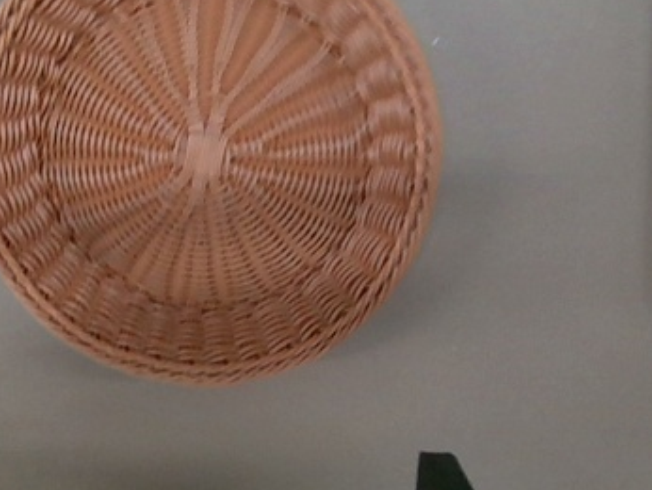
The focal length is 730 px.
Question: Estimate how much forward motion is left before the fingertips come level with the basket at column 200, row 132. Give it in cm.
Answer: Still 33.4 cm.

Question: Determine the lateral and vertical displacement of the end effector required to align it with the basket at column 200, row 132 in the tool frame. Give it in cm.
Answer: Move the gripper 2.6 cm left and 6.1 cm up.

